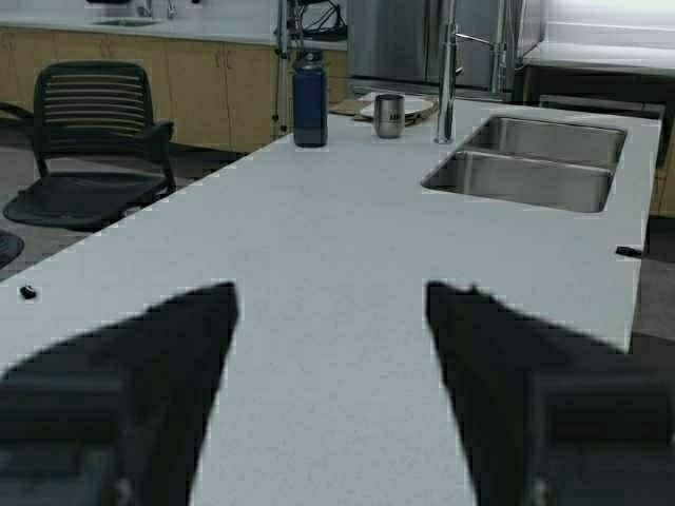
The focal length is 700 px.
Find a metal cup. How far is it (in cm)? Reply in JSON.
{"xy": [388, 113], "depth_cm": 174.3}
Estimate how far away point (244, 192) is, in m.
1.433
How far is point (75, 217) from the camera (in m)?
2.075
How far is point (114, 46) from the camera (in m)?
4.026
